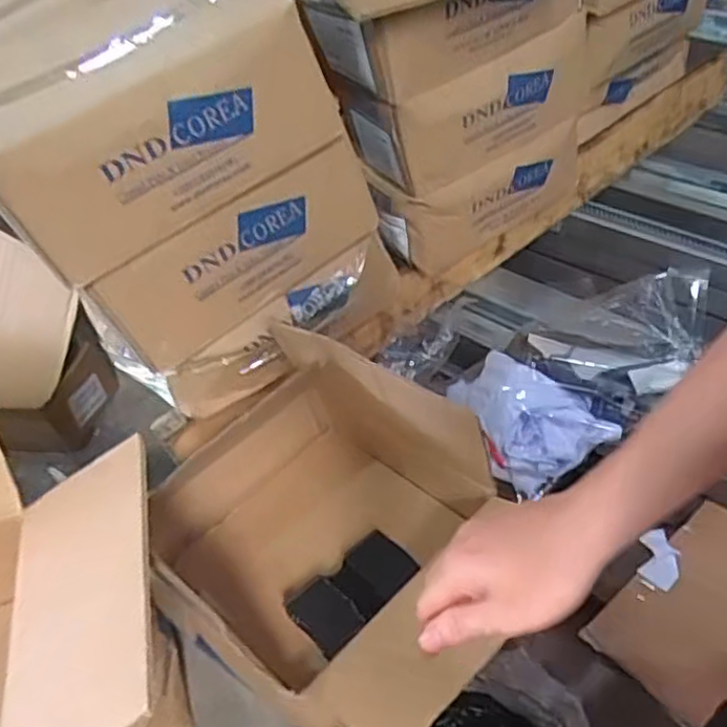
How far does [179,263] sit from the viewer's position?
2.481ft

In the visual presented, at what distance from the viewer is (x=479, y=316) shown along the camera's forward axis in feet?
3.447

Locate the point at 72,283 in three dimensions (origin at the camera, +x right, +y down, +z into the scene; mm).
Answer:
(-256, -73, 717)

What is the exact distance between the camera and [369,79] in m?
0.822

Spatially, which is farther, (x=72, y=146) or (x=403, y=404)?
(x=403, y=404)

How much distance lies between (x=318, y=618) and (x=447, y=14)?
0.664 m

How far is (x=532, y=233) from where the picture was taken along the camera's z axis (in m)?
1.110

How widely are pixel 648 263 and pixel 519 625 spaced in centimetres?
80.8

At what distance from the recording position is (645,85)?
1.142 m

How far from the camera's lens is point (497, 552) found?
0.415 m

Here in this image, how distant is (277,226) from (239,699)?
50.9cm

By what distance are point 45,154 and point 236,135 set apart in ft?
0.518

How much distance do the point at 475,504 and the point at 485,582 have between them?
0.412 metres

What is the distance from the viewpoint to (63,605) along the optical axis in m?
0.615

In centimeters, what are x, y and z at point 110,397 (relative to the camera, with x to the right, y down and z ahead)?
(-37.7, 5.2, 120.4)

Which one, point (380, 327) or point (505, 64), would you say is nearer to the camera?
point (505, 64)

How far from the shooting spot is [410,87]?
2.655ft

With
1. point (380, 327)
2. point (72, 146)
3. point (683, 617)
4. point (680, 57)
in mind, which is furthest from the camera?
point (680, 57)

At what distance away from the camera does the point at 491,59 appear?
0.853 m

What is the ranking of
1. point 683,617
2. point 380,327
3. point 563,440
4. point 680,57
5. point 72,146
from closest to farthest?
1. point 72,146
2. point 683,617
3. point 563,440
4. point 380,327
5. point 680,57

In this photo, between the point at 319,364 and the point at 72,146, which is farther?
the point at 319,364

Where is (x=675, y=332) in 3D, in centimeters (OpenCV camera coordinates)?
(38.9, -3.9, 84.1)

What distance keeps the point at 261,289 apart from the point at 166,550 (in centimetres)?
32.9
